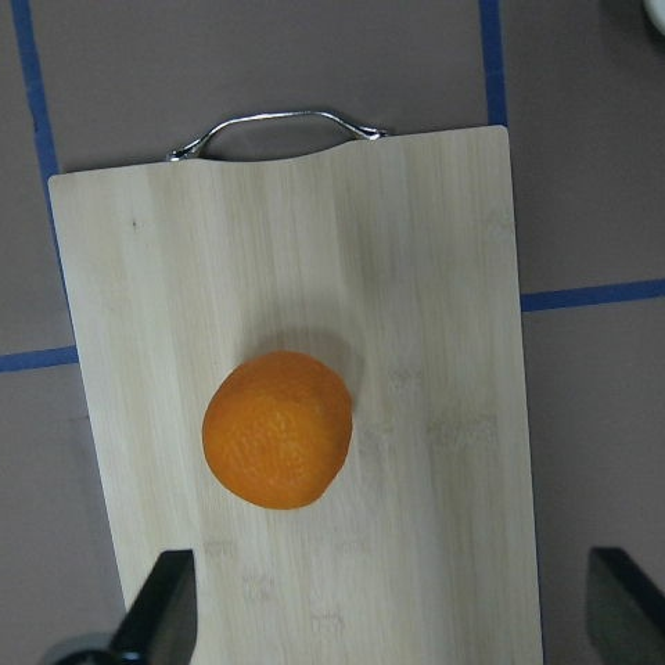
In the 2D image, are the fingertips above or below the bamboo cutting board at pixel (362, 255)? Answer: Below.
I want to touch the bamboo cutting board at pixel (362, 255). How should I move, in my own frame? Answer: Left: 0.0 cm / up: 7.9 cm / forward: 19.2 cm.
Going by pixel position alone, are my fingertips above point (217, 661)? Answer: Yes.
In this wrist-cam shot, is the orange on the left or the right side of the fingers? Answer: Left.
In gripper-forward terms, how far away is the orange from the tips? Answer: 12.6 cm.
